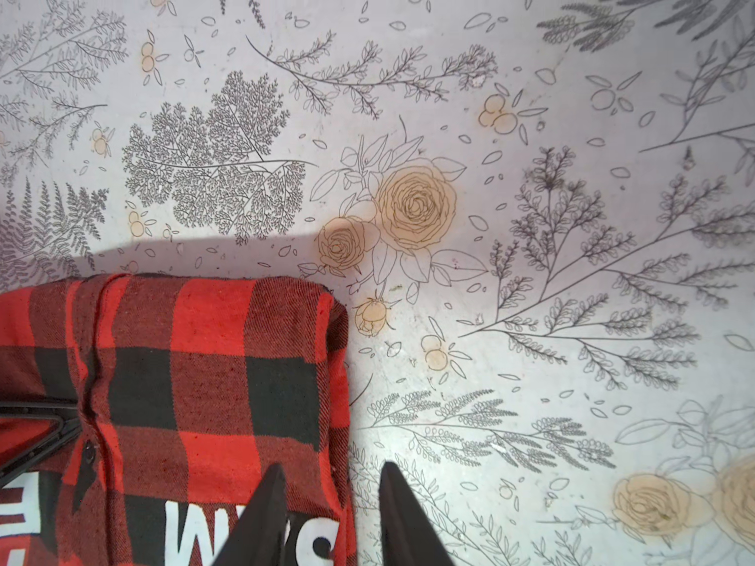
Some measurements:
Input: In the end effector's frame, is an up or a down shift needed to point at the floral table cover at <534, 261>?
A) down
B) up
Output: B)
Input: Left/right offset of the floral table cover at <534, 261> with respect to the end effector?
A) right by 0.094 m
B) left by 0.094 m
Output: A)
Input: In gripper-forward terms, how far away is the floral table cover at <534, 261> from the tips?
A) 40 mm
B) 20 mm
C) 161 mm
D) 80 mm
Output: D)
